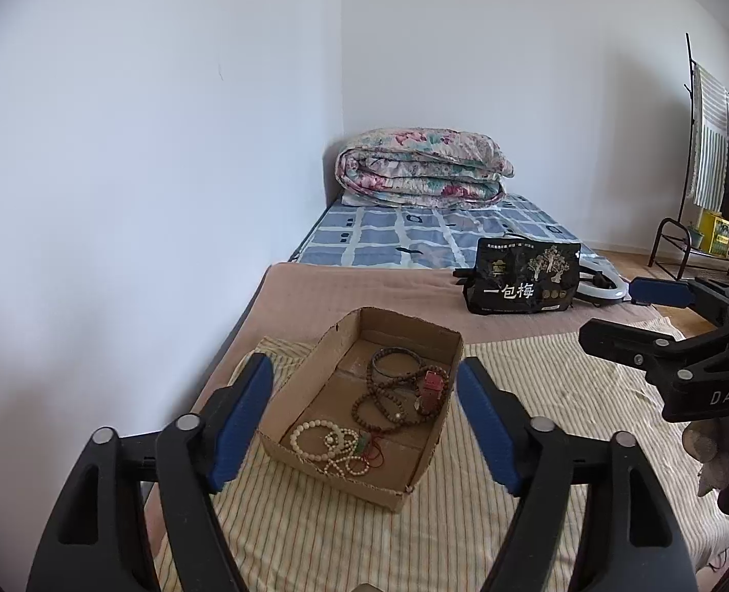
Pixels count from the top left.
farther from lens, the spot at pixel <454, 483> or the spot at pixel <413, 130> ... spot at pixel <413, 130>
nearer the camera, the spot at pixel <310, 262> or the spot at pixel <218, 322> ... spot at pixel <218, 322>
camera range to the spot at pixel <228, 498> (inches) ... 10.6
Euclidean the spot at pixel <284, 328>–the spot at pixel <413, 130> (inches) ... 42.0
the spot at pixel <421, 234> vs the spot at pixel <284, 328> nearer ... spot at pixel <284, 328>
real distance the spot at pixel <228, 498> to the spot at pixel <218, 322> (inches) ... 11.8
